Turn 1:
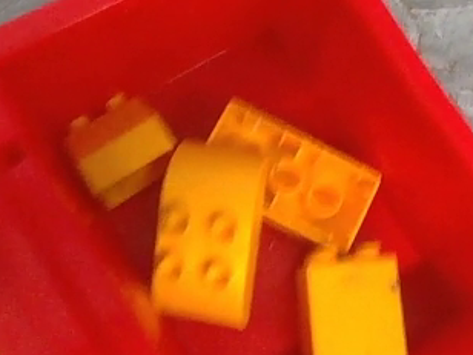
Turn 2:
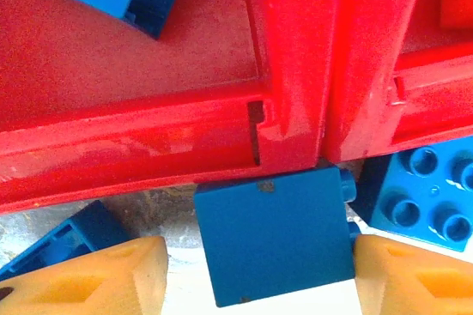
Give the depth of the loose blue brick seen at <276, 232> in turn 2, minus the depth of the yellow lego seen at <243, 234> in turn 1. -111 mm
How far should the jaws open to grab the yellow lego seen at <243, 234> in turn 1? approx. 33 mm
